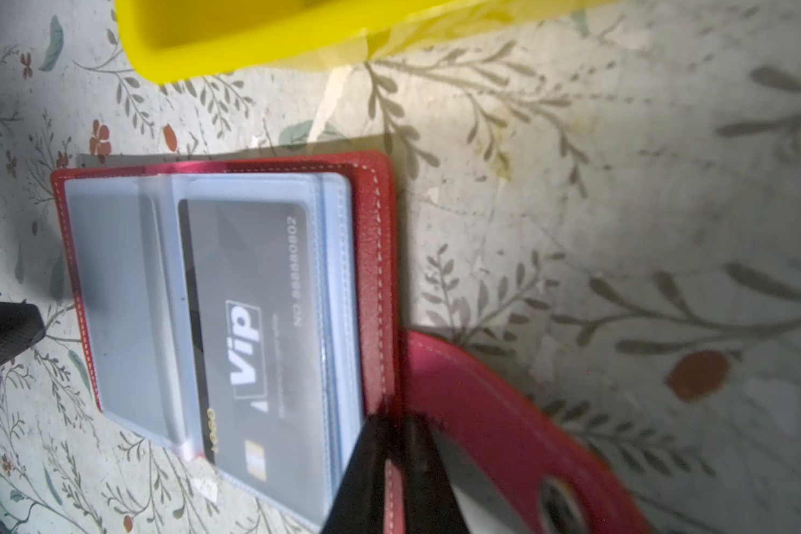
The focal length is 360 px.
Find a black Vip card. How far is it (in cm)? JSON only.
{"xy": [246, 240], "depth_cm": 9.7}
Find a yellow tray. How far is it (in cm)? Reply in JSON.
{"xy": [217, 4], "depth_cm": 7.5}
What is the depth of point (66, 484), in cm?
21.2
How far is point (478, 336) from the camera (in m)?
0.084
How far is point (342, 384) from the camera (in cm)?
9.0
